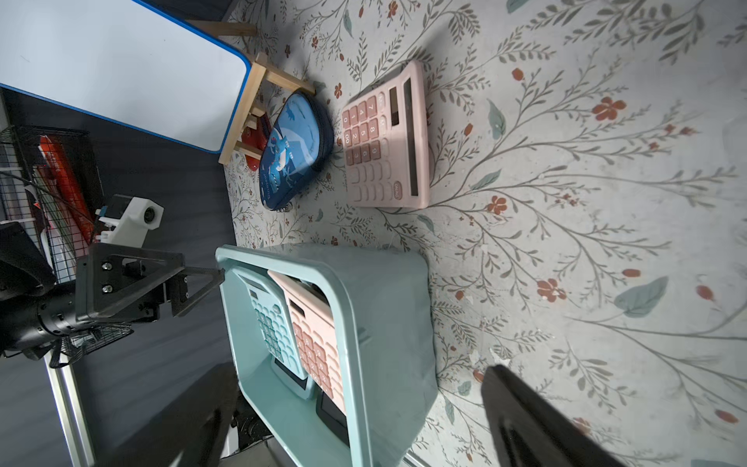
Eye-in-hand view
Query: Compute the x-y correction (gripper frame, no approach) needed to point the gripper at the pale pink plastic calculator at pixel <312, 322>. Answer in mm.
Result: Shift 51 mm left and 105 mm down.
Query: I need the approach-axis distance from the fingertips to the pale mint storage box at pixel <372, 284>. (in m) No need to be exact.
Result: Roughly 0.11 m ahead of the tips.
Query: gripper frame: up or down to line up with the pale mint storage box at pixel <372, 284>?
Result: Go down.
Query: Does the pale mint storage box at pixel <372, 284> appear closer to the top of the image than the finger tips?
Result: Yes.
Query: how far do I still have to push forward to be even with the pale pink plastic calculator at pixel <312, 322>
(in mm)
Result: Roughly 131 mm ahead of the tips.
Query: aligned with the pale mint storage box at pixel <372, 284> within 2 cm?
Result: no
